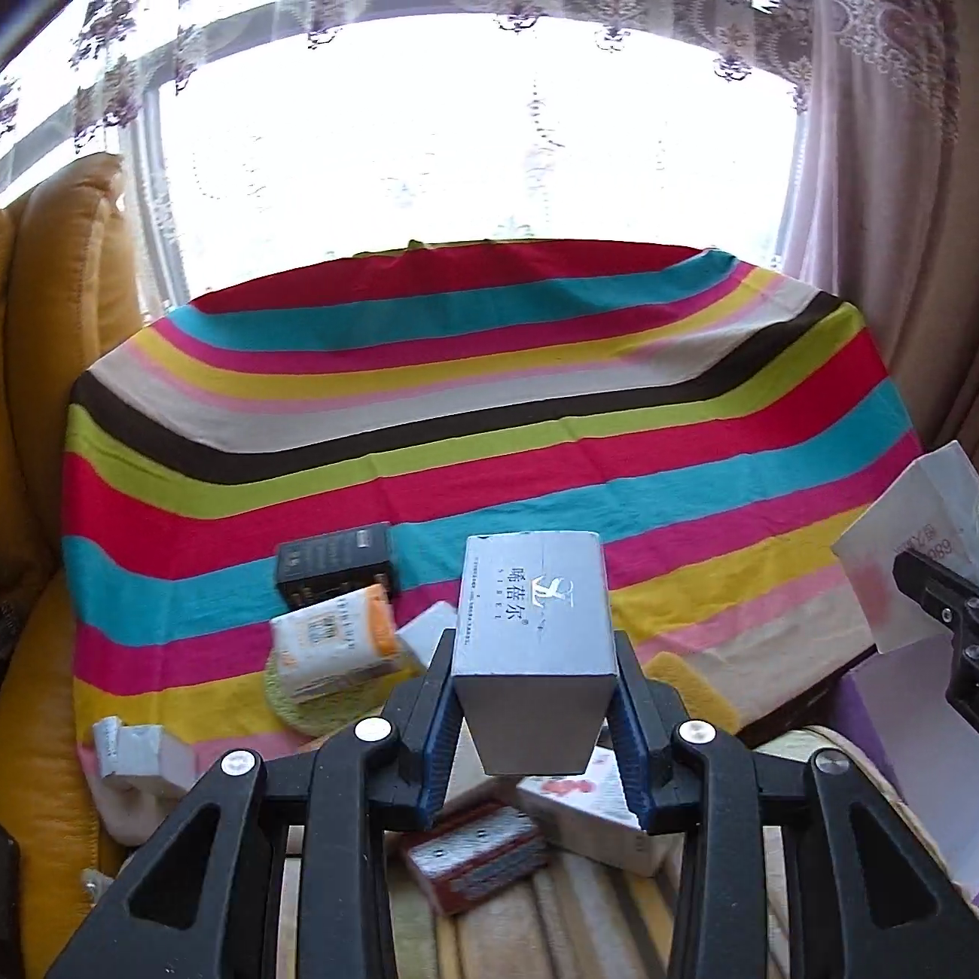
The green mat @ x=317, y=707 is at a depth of 23 centimetres.
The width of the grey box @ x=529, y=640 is 3 centimetres.
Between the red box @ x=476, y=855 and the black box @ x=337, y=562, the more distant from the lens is the black box.
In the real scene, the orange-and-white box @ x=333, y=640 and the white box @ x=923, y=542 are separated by 28 centimetres, point to point.
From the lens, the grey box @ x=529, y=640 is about 10 centimetres away.
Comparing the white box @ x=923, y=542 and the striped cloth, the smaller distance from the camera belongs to the white box.
